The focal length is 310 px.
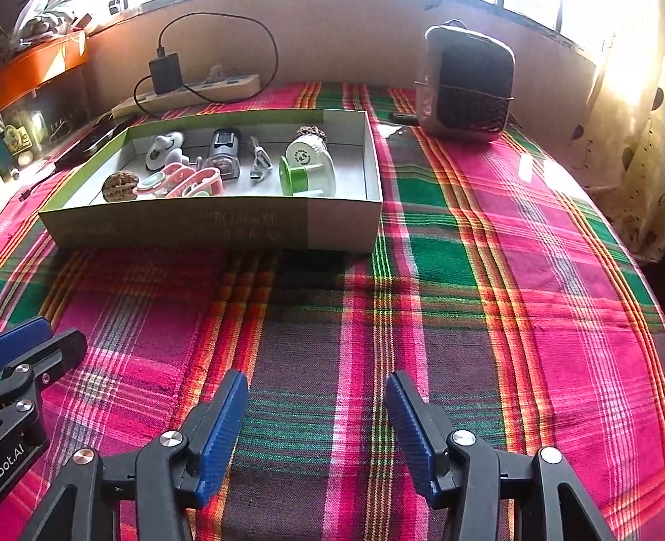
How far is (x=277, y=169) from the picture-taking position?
23.7 cm

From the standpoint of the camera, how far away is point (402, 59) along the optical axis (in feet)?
1.479

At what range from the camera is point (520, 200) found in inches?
9.34

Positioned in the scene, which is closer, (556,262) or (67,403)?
(67,403)

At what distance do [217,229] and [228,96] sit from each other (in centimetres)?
34.4

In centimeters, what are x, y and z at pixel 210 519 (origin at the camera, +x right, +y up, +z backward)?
(-4.3, -8.9, -8.0)

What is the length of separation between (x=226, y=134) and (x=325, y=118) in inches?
3.40

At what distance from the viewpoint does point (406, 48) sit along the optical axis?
17.14 inches

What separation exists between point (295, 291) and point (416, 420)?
0.093m

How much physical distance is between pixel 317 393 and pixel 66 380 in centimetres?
13.0

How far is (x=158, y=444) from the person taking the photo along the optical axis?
0.062 meters

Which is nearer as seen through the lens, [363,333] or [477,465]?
[477,465]

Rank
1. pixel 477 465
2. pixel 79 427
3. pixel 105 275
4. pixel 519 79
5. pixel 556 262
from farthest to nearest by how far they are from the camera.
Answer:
pixel 519 79 > pixel 556 262 > pixel 105 275 > pixel 79 427 > pixel 477 465

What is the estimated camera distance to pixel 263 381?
0.122 m

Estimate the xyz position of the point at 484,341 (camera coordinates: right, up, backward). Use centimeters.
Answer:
(7.6, -3.4, -14.0)

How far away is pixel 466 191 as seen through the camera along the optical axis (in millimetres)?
236

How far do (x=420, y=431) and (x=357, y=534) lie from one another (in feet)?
0.166

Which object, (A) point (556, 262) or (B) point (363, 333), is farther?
(A) point (556, 262)

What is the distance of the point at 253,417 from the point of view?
0.111 metres

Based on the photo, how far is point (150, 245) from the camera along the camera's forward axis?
174mm

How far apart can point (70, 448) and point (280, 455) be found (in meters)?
0.102

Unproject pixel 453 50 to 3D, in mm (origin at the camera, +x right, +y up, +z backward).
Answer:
(124, 226, -242)

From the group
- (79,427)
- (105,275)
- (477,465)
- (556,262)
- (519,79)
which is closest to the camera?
(477,465)
